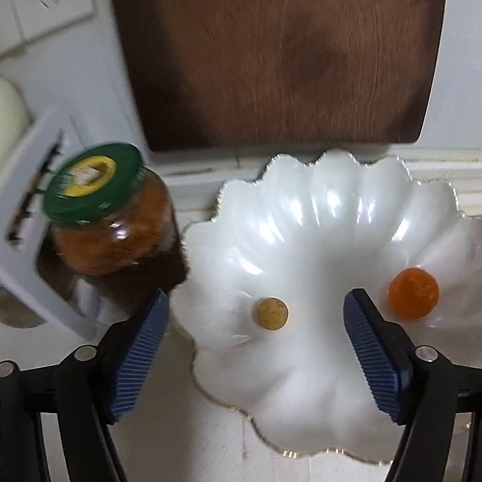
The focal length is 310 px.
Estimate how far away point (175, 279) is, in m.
0.244
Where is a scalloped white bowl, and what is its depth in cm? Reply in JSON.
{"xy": [302, 235], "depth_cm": 30.8}
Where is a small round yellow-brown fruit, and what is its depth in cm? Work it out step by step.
Location: (271, 312)
Edge pixels: (256, 314), (288, 314)
Span in pixels = 288 - 256 = 32 px
Physical span ~ 2.6 cm
Depth = focal length * physical span / span in pixels = 310 * 2.6 / 32 = 25.2 cm
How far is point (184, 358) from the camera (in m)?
0.243
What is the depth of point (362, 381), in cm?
20.7
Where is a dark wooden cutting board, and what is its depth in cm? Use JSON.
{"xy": [279, 8], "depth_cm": 19.1}
